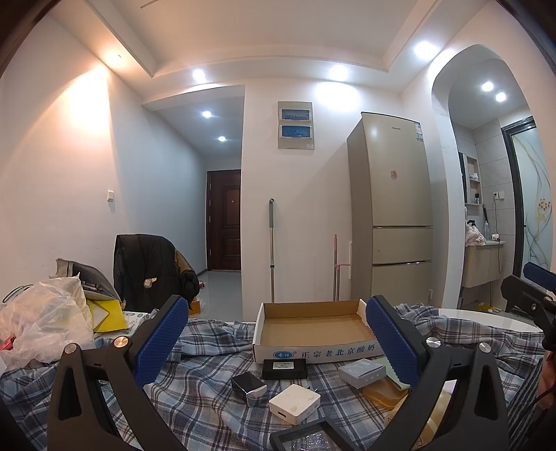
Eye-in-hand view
In this image, the depth of point [143, 331] is roughly 0.2 feet.
The additional distance from the camera to point [218, 119], beyond point [126, 300], is 4.7 feet.
Comparing point [331, 137] and point [200, 247], the smaller distance from the camera belongs to point [331, 137].
The image puts point [267, 275] at a depth of 5.8 feet.
The depth at point [405, 155] is 4.1 feet.
